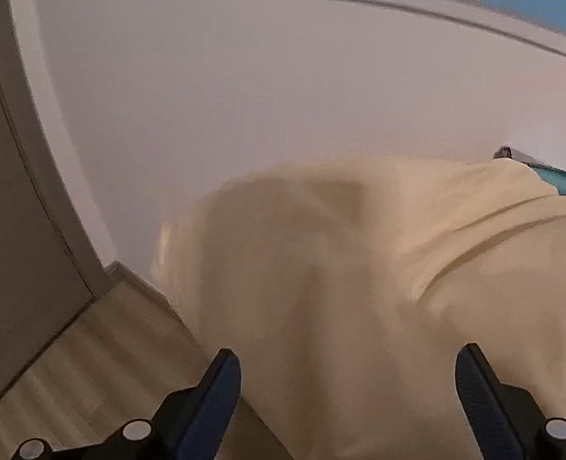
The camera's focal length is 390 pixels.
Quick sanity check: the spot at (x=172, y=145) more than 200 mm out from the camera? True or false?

True

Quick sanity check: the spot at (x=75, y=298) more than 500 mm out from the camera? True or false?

True

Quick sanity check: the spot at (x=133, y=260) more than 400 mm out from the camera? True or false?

True

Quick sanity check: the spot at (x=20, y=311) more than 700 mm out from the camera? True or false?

True

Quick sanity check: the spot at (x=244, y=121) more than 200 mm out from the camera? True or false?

True

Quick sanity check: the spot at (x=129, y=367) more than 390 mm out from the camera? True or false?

True

